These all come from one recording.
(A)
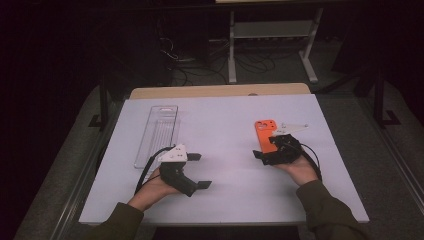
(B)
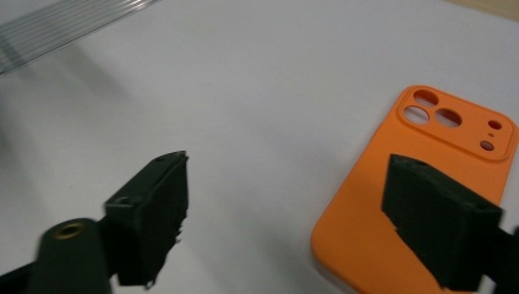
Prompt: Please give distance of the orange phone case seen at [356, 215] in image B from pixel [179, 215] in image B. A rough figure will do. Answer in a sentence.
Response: The Euclidean distance from the orange phone case seen at [356, 215] in image B to pixel [179, 215] in image B measures 102mm.

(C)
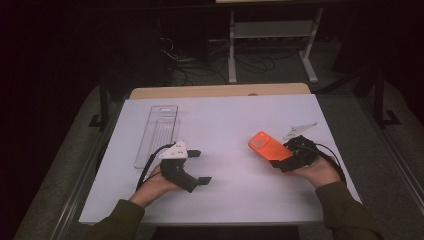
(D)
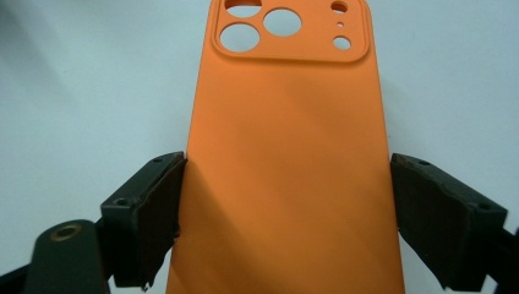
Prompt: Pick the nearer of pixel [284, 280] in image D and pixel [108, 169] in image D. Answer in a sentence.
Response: The nearer to the camera, of pixel [284, 280] in image D and pixel [108, 169] in image D, is pixel [284, 280] in image D.

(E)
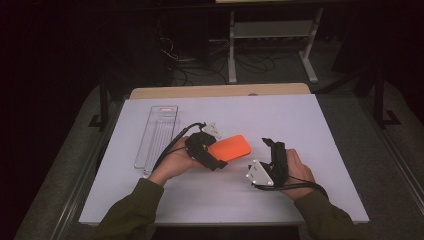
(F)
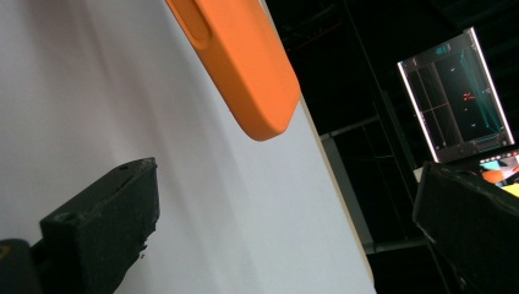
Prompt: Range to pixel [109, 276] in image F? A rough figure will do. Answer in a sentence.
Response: The camera's distance to pixel [109, 276] in image F comes out to 58mm.

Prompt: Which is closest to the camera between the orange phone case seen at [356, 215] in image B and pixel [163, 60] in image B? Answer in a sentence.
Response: The nearer to the camera, of the orange phone case seen at [356, 215] in image B and pixel [163, 60] in image B, is the orange phone case seen at [356, 215] in image B.

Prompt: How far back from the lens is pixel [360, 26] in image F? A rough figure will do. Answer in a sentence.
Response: The camera is separated from pixel [360, 26] in image F by 1445mm.

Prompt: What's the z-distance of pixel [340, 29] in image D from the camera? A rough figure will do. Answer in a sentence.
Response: Pixel [340, 29] in image D appears at a camera distance of 101mm.

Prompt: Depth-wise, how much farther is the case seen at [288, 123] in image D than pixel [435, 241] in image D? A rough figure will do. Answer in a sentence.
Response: The difference in camera distance, the case seen at [288, 123] in image D minus pixel [435, 241] in image D, is 21mm.

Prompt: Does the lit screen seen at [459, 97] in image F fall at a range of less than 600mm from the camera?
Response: No.

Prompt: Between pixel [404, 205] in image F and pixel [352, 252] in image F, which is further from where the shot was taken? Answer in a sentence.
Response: Of the two, pixel [352, 252] in image F and pixel [404, 205] in image F, the farther is pixel [404, 205] in image F.

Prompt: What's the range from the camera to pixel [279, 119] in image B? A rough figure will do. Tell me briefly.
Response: Pixel [279, 119] in image B is at a depth of 201mm.

